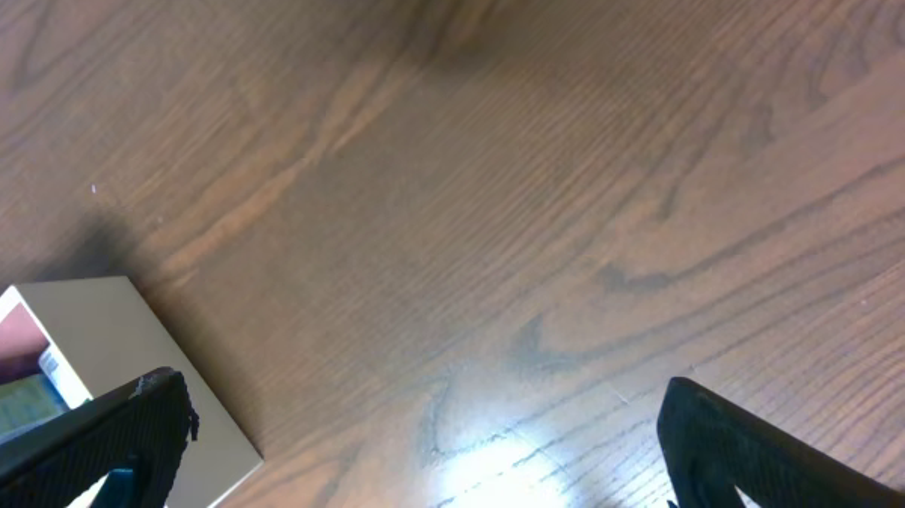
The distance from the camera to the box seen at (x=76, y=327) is 0.32 metres.
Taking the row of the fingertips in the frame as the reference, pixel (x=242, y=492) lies below it.
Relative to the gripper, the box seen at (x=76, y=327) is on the left.
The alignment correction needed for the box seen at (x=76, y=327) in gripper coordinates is 0.23 metres to the left and 0.12 metres down.
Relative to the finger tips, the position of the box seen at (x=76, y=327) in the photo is higher.
